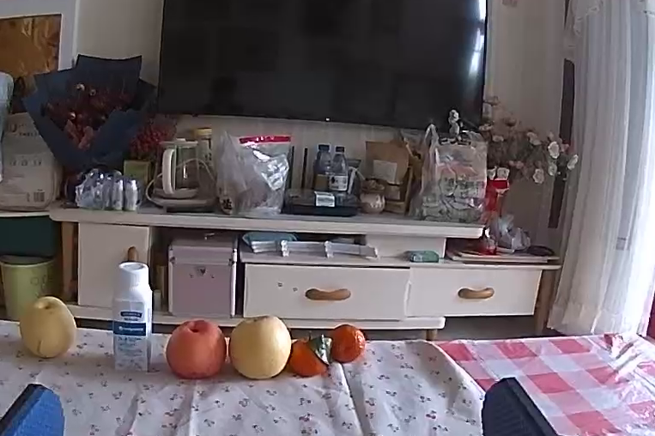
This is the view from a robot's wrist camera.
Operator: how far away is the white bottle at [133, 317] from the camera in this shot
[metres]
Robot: 0.636 m
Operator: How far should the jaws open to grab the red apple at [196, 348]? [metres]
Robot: 0.077 m
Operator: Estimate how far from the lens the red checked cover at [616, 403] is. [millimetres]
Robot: 586 mm
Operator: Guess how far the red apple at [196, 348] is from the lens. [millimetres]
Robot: 630 mm
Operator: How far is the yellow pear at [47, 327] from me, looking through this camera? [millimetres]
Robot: 641 mm
